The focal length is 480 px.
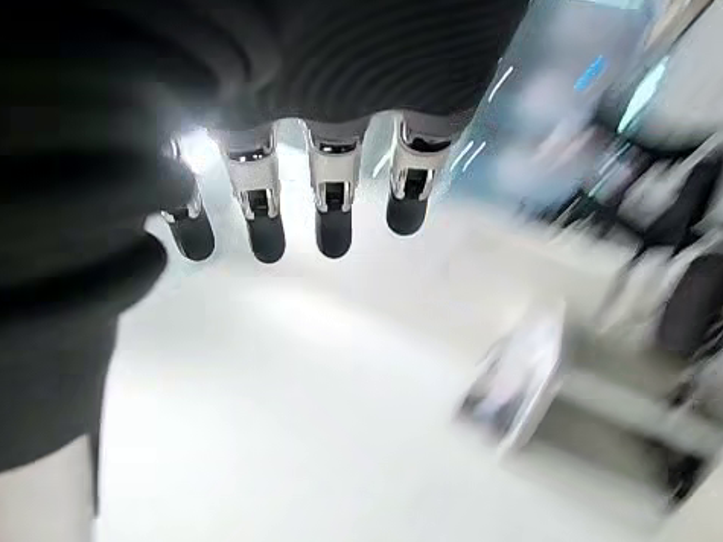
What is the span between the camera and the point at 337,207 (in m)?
0.172

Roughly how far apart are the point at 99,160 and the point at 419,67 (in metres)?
0.051

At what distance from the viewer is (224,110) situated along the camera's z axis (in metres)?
0.078

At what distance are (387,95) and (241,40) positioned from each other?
3.4cm

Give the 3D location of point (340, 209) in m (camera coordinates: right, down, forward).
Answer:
(-0.008, -0.022, 0.174)

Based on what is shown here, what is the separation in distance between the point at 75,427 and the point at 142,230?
2.9 cm

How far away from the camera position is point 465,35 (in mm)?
74

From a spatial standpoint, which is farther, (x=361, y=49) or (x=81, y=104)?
(x=361, y=49)

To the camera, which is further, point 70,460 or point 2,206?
point 70,460

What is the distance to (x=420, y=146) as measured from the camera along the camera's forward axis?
13.9 cm

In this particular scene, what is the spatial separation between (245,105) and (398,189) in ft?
0.297

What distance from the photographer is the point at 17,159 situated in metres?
0.045

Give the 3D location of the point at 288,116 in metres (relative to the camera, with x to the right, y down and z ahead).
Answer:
(-0.013, -0.027, 0.087)

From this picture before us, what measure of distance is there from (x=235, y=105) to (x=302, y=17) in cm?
2.3

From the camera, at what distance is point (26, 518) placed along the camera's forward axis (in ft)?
0.214

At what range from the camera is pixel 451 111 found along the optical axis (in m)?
0.095

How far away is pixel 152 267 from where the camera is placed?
0.208 ft

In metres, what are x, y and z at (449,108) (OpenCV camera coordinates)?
(0.016, -0.029, 0.092)

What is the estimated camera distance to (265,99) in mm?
79

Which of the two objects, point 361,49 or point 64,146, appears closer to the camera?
point 64,146

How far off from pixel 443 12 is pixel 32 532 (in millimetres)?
94
